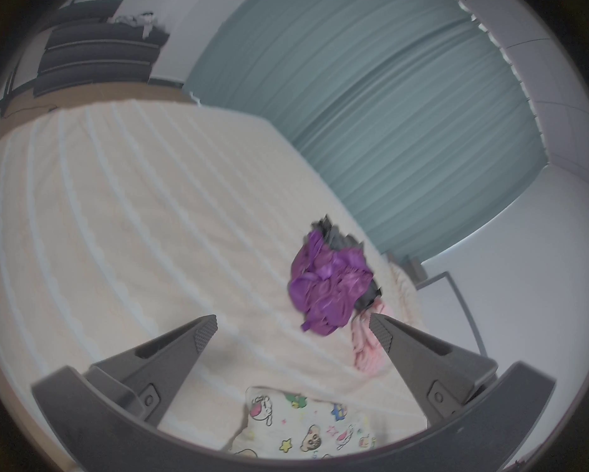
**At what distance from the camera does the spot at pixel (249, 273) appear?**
That's 299 mm.

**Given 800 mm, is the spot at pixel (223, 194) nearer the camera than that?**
yes

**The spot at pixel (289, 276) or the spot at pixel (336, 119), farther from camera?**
The spot at pixel (336, 119) sits farther back.

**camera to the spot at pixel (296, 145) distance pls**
Somewhere near 1332 mm.

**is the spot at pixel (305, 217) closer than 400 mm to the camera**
no

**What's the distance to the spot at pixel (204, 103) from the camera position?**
Estimated at 1317 mm.

